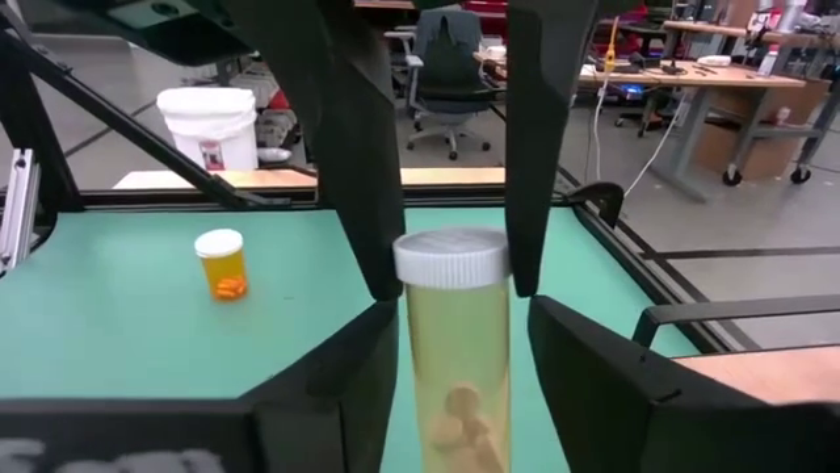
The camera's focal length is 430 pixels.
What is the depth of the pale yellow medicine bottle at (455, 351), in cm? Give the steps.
True size ≈ 2.1 cm
Edges: (412, 356), (508, 346)
Size in the image = √((508 - 412)² + (356 - 346)²) = 97 px
Distance = focal length × true size / size in the image = 430 × 2.1 / 97 = 9.3 cm
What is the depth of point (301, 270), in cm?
50.4
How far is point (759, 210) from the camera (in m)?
2.701
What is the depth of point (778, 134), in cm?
291.5
